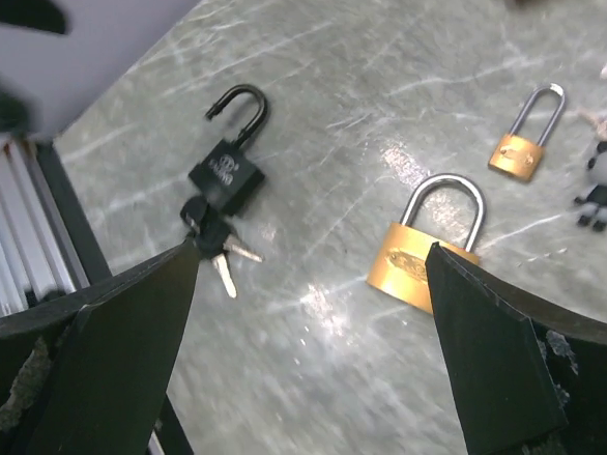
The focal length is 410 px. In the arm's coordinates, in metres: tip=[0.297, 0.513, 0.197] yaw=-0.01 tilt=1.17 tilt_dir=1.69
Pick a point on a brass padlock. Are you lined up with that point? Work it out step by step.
Brass padlock: at (398, 274)
Spot straight below the gripper: (384, 286)
Error right in the image ≈ 0.011 m
Error up in the image ≈ 0.008 m
Image right, in the arm's axes = (cos(yaw), sin(yaw)) = (cos(-0.01), sin(-0.01)) = (1.000, -0.010)
Image up, in the arm's axes = (-sin(yaw), cos(yaw)) = (0.010, 1.000)
Move = error right * image right + error up * image up = 0.011 * (1.000, -0.010) + 0.008 * (0.010, 1.000) = (0.011, 0.008) m
New position = tip + move = (0.297, 0.513) + (0.011, 0.008) = (0.308, 0.521) m
Distance to move = sqrt(0.011^2 + 0.008^2) = 0.014 m
Lined up (within 0.02 m)? 0.014 < 0.02, so yes
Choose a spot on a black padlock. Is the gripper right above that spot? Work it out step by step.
Black padlock: at (226, 177)
Spot straight below the gripper: (384, 286)
Error right in the image ≈ -0.127 m
Error up in the image ≈ 0.091 m
Image right, in the arm's axes = (cos(yaw), sin(yaw)) = (cos(-0.01), sin(-0.01)) = (1.000, -0.010)
Image up, in the arm's axes = (-sin(yaw), cos(yaw)) = (0.010, 1.000)
Move = error right * image right + error up * image up = -0.127 * (1.000, -0.010) + 0.091 * (0.010, 1.000) = (-0.126, 0.092) m
New position = tip + move = (0.297, 0.513) + (-0.126, 0.092) = (0.171, 0.605) m
Distance to move = sqrt((-0.126)^2 + 0.092^2) = 0.156 m
Lined up (within 0.02 m)? 0.156 >= 0.02, so no
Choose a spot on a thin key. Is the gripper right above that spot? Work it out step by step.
Thin key: at (219, 262)
Spot straight below the gripper: (384, 286)
Error right in the image ≈ -0.145 m
Error up in the image ≈ 0.025 m
Image right, in the arm's axes = (cos(yaw), sin(yaw)) = (cos(-0.01), sin(-0.01)) = (1.000, -0.010)
Image up, in the arm's axes = (-sin(yaw), cos(yaw)) = (0.010, 1.000)
Move = error right * image right + error up * image up = -0.145 * (1.000, -0.010) + 0.025 * (0.010, 1.000) = (-0.145, 0.026) m
New position = tip + move = (0.297, 0.513) + (-0.145, 0.026) = (0.152, 0.539) m
Distance to move = sqrt((-0.145)^2 + 0.026^2) = 0.147 m
Lined up (within 0.02 m)? 0.147 >= 0.02, so no
